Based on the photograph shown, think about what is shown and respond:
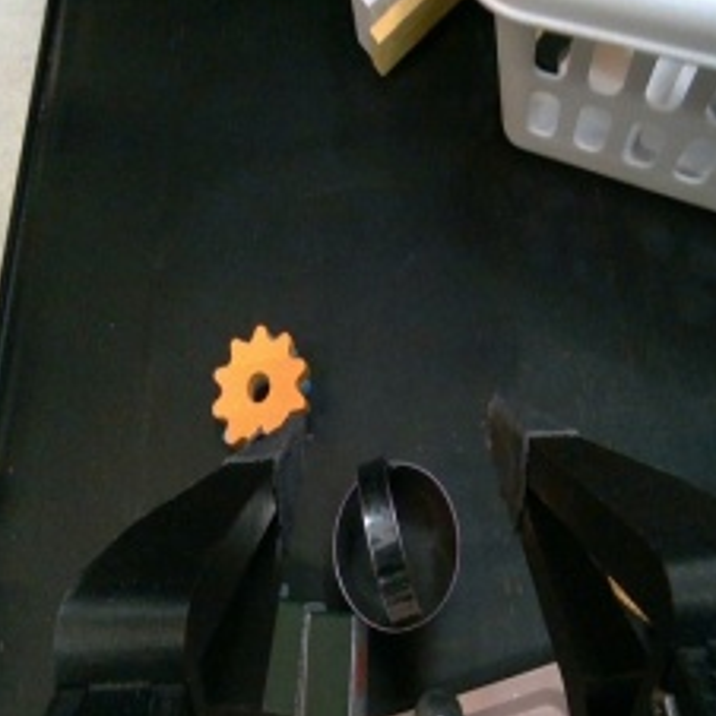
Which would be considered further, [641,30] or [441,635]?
[441,635]

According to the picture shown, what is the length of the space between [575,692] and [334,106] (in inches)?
11.69

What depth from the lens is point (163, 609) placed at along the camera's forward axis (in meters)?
0.07

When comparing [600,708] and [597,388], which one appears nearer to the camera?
[600,708]

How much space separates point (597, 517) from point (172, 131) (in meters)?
0.34

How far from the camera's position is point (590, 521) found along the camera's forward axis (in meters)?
0.09

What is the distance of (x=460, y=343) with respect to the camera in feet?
0.87

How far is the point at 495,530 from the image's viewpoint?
0.23 meters

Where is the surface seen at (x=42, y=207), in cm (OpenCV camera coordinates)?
(-21.8, -7.8, 35.0)

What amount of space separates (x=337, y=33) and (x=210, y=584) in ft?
1.10

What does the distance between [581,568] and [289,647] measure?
13.5cm

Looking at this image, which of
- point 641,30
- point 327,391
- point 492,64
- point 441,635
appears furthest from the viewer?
point 492,64

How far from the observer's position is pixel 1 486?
28.9 centimetres

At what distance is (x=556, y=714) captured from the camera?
0.20 meters

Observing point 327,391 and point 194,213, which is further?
point 194,213

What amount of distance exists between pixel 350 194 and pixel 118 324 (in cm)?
15.4

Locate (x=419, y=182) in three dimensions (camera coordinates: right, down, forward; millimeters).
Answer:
(37, -80, 301)

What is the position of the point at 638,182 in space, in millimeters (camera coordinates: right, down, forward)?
(149, -70, 260)

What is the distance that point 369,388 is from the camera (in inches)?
10.53

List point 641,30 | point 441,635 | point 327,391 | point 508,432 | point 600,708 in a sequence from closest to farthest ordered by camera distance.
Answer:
point 600,708 < point 508,432 < point 641,30 < point 441,635 < point 327,391

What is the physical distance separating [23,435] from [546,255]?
0.31 metres

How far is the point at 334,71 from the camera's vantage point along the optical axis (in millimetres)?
340

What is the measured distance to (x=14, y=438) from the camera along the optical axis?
297 millimetres
